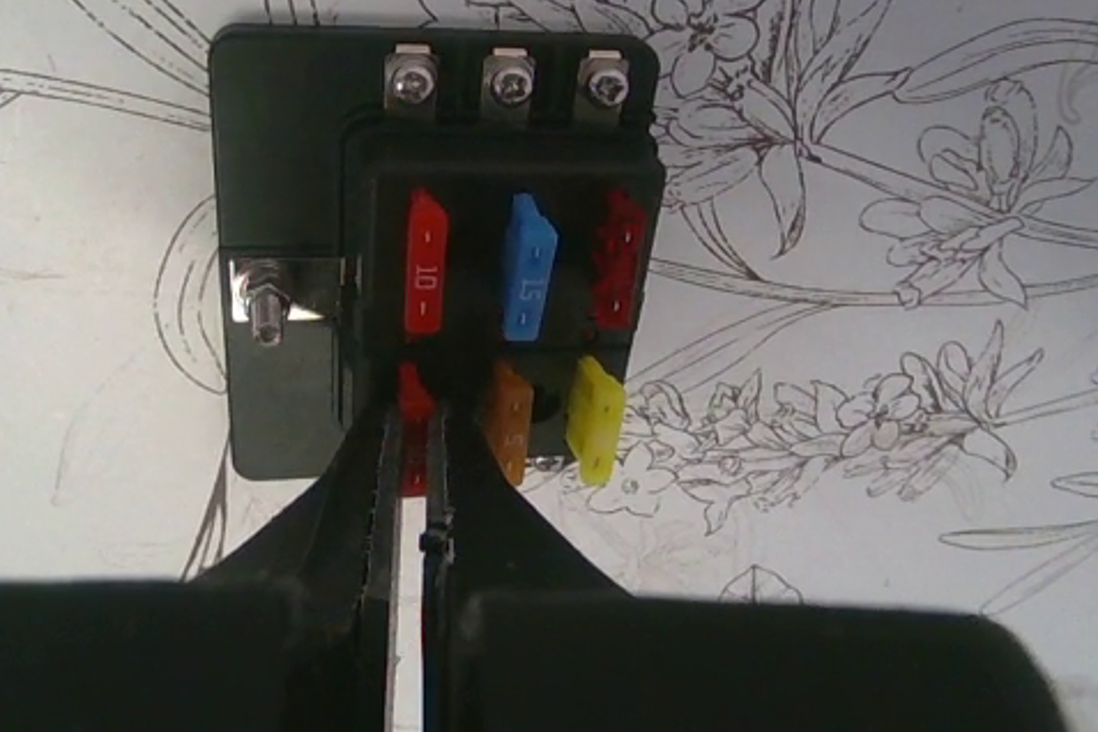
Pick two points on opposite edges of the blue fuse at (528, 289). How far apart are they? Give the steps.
Actual size ≈ 2.1 cm
Opposite edges: (527, 342), (532, 199)
Apparent size = √((532 − 527)² + (342 − 199)²) = 143 px
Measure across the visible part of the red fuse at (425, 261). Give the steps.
Actual size ≈ 2.1 cm
Opposite edges: (422, 335), (429, 195)
Apparent size = √((429 − 422)² + (335 − 195)²) = 140 px
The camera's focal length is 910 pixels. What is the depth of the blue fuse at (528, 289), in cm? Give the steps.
Distance = focal length × actual size / apparent size = 910 × 2.1 / 143 = 13.4 cm
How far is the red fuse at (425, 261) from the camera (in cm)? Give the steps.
Distance = focal length × actual size / apparent size = 910 × 2.1 / 140 = 13.7 cm
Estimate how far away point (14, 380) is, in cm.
16.1
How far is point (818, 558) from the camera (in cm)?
21.9
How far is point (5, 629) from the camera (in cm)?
3.3
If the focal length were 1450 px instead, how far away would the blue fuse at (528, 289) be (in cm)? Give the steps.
Distance = focal length × actual size / apparent size = 1450 × 2.1 / 143 = 21.3 cm
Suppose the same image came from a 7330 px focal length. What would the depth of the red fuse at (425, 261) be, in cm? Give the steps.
Distance = focal length × actual size / apparent size = 7330 × 2.1 / 140 = 110.0 cm
